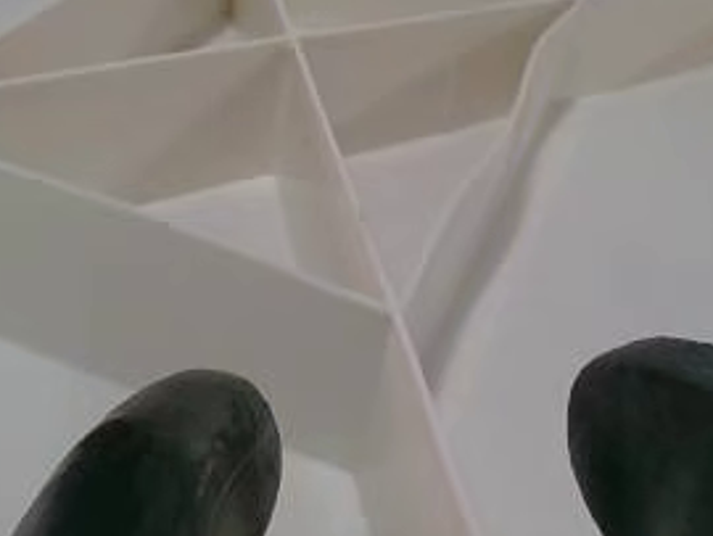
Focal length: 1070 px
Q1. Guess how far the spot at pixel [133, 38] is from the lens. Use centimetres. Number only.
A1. 25.2

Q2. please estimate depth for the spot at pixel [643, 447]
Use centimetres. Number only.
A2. 8.7

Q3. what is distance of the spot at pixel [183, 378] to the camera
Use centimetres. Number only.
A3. 9.0

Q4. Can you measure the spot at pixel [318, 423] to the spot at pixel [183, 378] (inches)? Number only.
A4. 2.7

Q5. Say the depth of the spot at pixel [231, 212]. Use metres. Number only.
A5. 0.213

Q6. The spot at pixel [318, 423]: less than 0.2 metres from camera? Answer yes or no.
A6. yes

